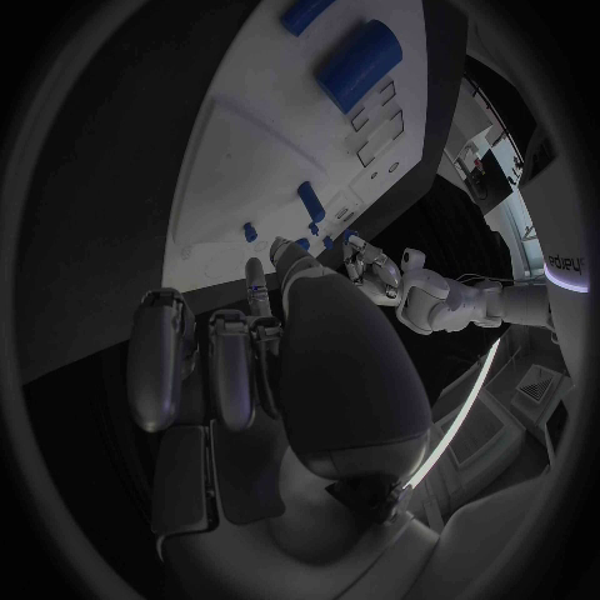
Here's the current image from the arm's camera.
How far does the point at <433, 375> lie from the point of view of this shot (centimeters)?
90.8
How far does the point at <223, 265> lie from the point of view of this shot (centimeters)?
24.5
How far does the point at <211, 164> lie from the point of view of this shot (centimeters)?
9.7
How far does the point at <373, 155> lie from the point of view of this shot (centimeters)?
17.0
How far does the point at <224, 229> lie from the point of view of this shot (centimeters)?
16.0
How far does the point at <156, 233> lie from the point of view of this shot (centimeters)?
12.8
